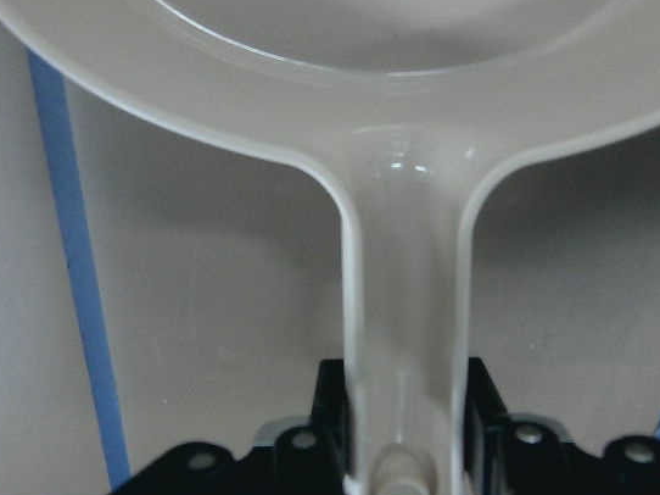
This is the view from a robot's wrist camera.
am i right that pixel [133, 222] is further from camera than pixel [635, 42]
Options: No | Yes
Yes
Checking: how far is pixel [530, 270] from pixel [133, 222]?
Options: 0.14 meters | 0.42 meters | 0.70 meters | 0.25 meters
0.14 meters
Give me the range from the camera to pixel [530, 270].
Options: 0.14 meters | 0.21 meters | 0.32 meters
0.21 meters
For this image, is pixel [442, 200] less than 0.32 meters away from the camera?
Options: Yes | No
Yes
